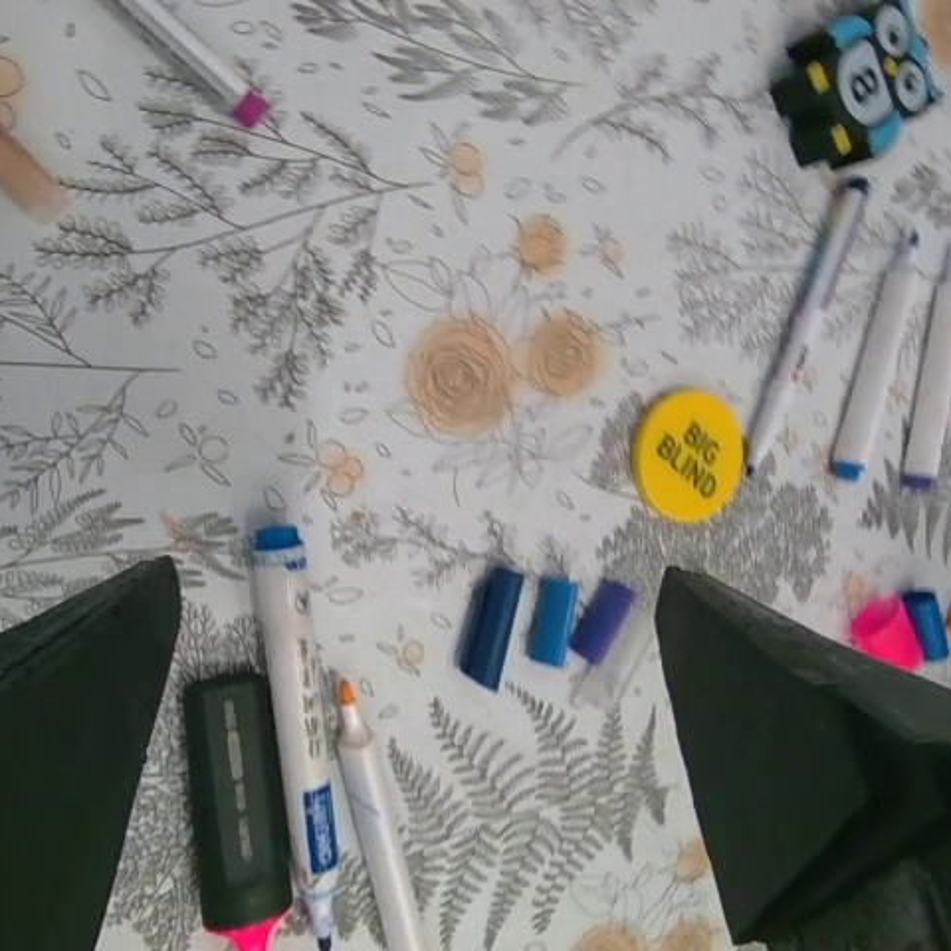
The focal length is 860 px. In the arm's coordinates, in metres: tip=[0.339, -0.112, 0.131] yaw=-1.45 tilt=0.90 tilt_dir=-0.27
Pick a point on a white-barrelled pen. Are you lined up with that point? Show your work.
White-barrelled pen: pixel (922, 456)
Going straight down, the gripper lands at: (246, 522)
Error right in the image ≈ 0.296 m
Error up in the image ≈ 0.017 m
Image right, in the arm's axes = (cos(yaw), sin(yaw)) = (cos(-1.45), sin(-1.45)) = (0.121, -0.993)
Image up, in the arm's axes = (-sin(yaw), cos(yaw)) = (0.993, 0.121)
Move = error right × image right + error up × image up = 0.296 × (0.121, -0.993) + 0.017 × (0.993, 0.121) = (0.053, -0.292) m
New position = tip + move = (0.339, -0.112) + (0.053, -0.292) = (0.392, -0.404) m
Distance to move = √(0.053² + (-0.292)²) = 0.297 m
Lined up (within 0.02 m)? 0.297 ≥ 0.02, so no
